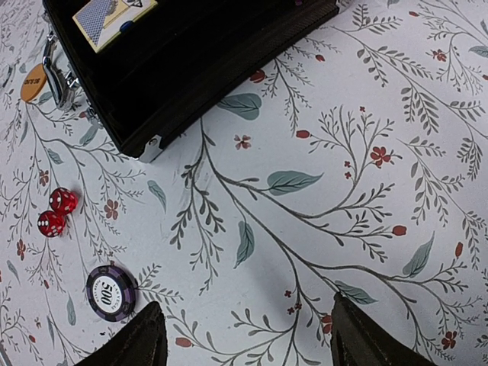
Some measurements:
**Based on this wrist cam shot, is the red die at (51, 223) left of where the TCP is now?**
Yes

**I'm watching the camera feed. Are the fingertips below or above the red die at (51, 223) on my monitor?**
Below

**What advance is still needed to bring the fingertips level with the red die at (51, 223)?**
6.8 centimetres

